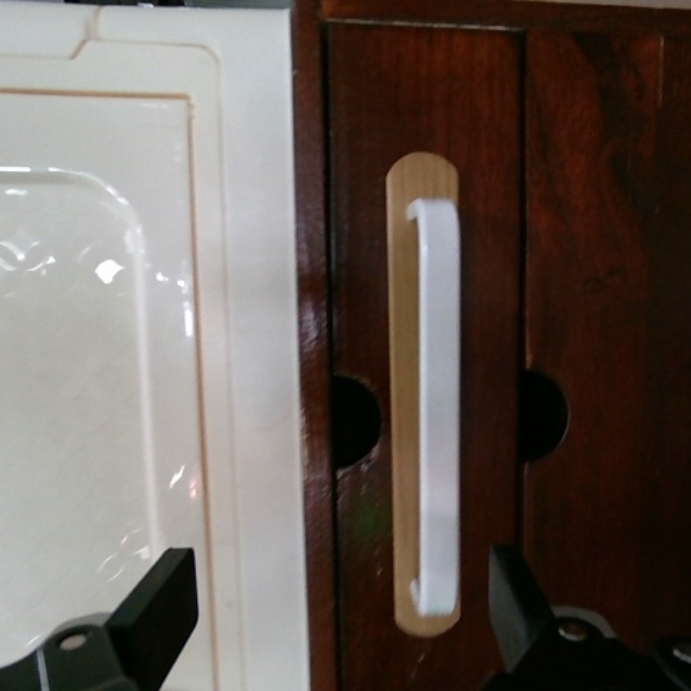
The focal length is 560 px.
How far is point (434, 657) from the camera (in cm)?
25.4
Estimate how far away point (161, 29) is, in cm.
21.3
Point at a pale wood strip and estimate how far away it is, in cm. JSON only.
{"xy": [403, 179], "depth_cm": 22.4}
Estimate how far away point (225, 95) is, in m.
0.217
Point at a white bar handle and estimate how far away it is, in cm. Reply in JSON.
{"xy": [435, 411], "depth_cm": 20.7}
